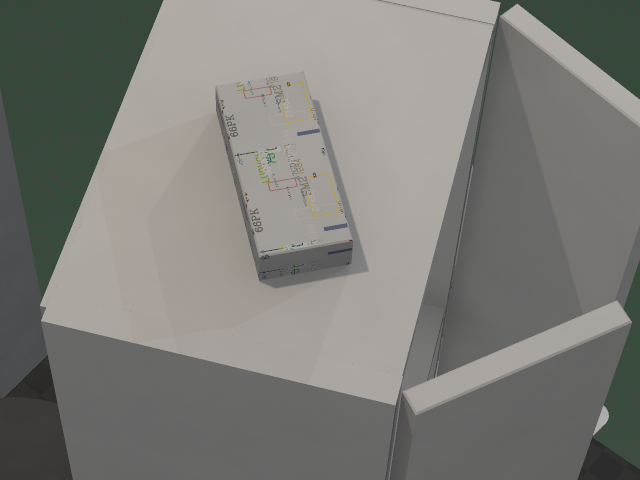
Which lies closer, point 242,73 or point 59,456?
point 242,73

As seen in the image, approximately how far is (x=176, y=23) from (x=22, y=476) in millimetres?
627

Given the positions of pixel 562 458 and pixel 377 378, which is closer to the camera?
pixel 377 378

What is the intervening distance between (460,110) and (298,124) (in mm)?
93

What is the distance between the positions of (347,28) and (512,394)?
22.6 cm

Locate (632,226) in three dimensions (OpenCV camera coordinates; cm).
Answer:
(17.5, -0.8, 97.4)

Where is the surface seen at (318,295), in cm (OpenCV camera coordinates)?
(-0.1, 2.7, 84.9)

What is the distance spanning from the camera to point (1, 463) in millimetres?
1462

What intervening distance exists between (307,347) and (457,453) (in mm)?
104

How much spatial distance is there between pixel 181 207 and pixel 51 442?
639 millimetres

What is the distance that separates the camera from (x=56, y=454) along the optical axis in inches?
57.60

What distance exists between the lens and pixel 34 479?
4.774 feet

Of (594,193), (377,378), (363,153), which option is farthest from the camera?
(594,193)

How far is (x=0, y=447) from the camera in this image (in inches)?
57.72

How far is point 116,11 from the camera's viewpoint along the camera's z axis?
2781 mm

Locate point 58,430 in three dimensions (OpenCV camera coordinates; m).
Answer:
(-0.220, 0.161, 1.468)

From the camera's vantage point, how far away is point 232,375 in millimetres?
833

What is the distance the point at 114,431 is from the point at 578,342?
0.250m

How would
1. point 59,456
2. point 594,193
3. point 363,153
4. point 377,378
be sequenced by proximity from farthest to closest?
point 59,456
point 594,193
point 363,153
point 377,378

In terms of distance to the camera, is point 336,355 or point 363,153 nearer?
point 336,355

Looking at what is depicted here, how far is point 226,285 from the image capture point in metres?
0.851

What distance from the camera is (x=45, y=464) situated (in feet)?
4.795

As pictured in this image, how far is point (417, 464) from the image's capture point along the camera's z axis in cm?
86.4
